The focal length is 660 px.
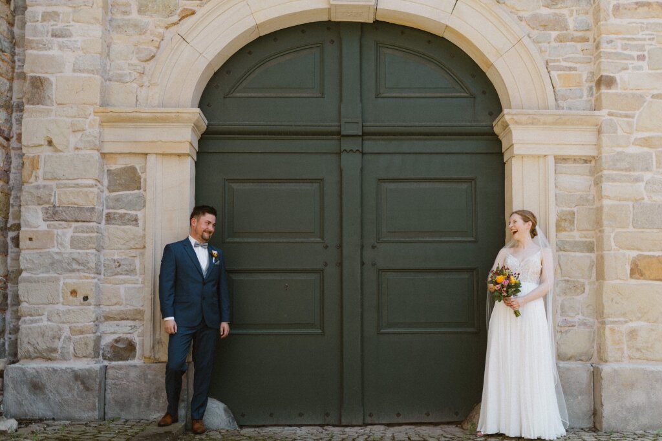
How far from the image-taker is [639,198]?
5254 millimetres

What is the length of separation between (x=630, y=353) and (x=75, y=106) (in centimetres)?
480

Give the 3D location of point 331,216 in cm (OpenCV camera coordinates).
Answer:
(0, -3, 560)

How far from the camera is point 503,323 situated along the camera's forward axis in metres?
4.96

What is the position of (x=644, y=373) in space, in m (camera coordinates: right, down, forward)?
(2.42, 1.18, 5.09)

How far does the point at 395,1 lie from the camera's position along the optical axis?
5523 millimetres

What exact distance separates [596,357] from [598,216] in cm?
113

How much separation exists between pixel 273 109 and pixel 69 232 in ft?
6.37

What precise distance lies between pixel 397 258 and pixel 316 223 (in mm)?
746

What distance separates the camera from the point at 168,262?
4988 millimetres

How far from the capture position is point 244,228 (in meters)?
5.58

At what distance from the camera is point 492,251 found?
5590 mm

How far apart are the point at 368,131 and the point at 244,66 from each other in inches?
47.7

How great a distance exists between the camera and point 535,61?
5434 millimetres

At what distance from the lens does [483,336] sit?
5547mm

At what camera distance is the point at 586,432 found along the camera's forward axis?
5.10 m

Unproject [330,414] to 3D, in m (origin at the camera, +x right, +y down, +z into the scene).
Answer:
(0.00, 1.62, 5.51)

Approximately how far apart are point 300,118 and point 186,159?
104 cm
